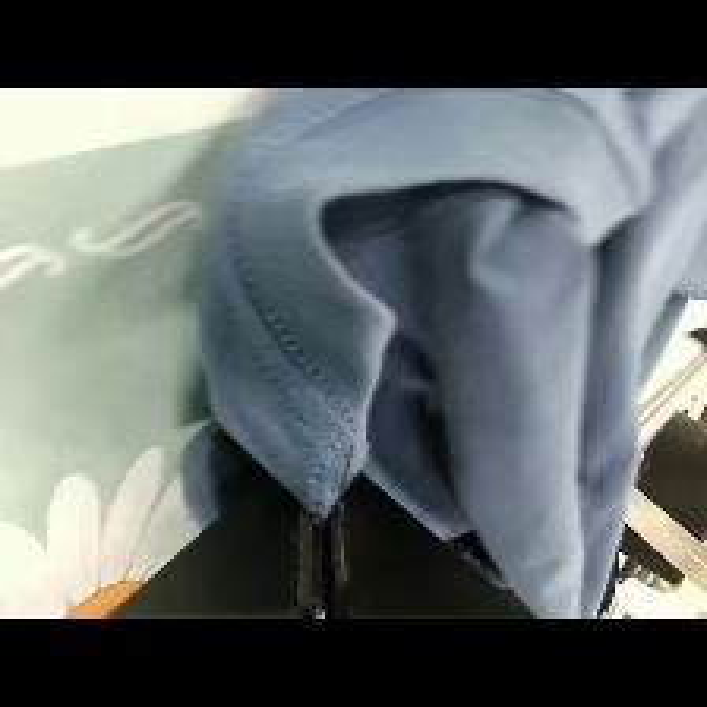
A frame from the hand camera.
Of the pair pixel [181, 516] and pixel [83, 380], the one farther out is pixel [181, 516].
When pixel [48, 538] and pixel [134, 209] are compared by camera distance, the farther is pixel [48, 538].
Of pixel [187, 326] and pixel [121, 156], nearest the camera position is pixel [121, 156].
From the viewpoint of this photo, pixel [74, 190] is 6 in away.
